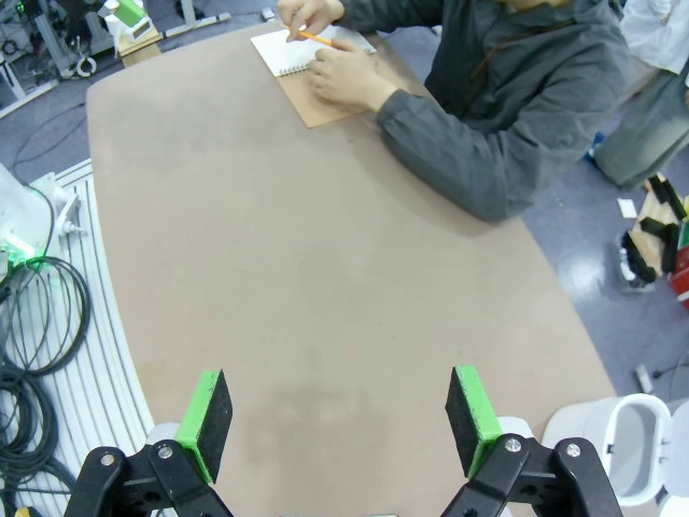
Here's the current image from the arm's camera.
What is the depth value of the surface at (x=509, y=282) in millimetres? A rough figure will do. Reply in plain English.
Measured from the camera, the surface at (x=509, y=282) is 530 millimetres away.
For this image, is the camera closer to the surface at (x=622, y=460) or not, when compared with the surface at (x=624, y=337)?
Yes
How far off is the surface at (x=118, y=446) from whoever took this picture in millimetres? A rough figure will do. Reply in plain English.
Looking through the camera, the surface at (x=118, y=446) is about 510 millimetres away.
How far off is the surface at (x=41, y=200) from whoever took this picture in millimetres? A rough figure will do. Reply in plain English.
From where the picture was taken, the surface at (x=41, y=200) is about 612 millimetres away.
